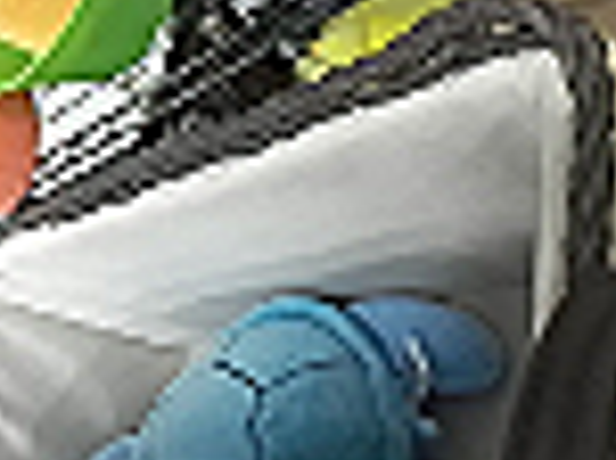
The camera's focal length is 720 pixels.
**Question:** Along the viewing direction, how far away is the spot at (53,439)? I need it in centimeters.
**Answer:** 42.0cm

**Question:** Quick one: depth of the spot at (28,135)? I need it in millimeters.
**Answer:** 592mm

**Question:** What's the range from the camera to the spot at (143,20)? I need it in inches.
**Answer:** 20.0in

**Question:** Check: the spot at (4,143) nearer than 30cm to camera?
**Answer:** no

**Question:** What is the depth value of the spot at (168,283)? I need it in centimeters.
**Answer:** 38.5cm

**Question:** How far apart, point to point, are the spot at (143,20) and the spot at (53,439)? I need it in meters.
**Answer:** 0.279m

